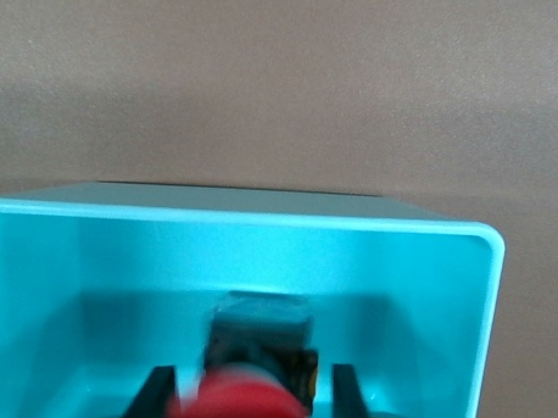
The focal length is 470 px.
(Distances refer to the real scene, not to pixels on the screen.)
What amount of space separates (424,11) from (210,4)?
0.078 metres

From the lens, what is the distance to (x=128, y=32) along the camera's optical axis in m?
0.169

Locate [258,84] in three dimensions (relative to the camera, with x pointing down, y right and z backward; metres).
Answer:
(-0.046, -0.007, -0.174)

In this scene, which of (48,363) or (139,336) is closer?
(48,363)

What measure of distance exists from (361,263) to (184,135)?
0.086 m

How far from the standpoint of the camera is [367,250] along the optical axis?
0.620 feet

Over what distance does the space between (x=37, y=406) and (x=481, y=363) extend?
0.146 meters

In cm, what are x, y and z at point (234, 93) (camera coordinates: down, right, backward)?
(-4.3, -1.6, -17.5)

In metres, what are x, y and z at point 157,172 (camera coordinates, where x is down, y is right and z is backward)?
(-0.014, -0.046, -0.181)

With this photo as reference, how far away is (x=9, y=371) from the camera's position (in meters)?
0.145

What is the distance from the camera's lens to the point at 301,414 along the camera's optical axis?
12.9cm

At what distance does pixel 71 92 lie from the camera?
17.2 cm

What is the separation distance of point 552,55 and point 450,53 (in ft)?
0.131

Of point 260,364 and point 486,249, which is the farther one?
point 260,364

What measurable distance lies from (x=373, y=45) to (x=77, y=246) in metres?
0.136

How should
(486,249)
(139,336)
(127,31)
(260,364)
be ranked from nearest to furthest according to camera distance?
(486,249) → (260,364) → (127,31) → (139,336)

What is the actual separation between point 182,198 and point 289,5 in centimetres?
8.2

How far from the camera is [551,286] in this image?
19.8 centimetres

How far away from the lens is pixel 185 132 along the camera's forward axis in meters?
0.177

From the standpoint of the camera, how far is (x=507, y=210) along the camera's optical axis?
18.9cm

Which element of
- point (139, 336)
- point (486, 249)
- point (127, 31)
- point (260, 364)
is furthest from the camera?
point (139, 336)

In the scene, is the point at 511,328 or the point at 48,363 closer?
the point at 48,363

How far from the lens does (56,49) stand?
169 mm
